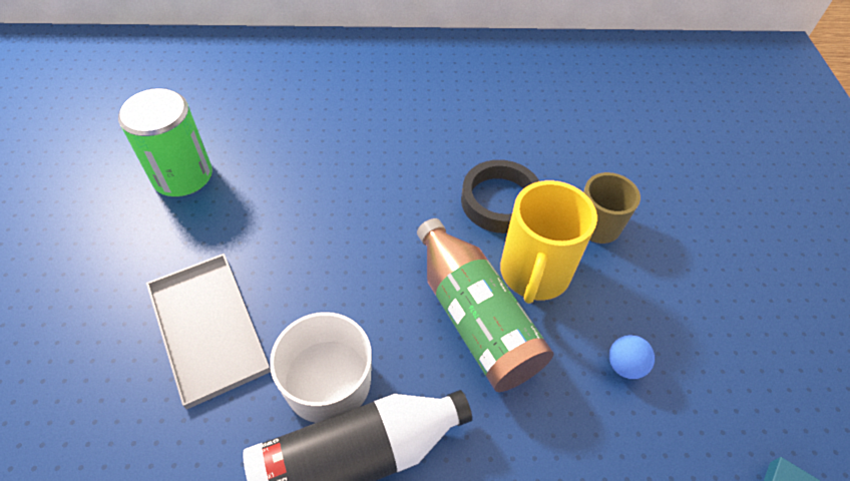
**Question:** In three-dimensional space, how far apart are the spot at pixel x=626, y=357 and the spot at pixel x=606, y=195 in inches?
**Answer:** 8 inches

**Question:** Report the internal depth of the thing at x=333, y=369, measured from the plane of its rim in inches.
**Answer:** 2 inches

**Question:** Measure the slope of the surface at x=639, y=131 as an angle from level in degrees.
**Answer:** 0 deg

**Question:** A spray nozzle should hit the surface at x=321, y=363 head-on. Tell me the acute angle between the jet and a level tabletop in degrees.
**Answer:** 90 deg

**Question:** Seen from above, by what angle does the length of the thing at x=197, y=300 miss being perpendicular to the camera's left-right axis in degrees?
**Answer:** 30 deg

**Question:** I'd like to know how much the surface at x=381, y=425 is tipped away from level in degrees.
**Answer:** 1 deg

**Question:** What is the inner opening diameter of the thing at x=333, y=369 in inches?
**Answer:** 3 inches

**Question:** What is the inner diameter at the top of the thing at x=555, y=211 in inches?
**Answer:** 3 inches

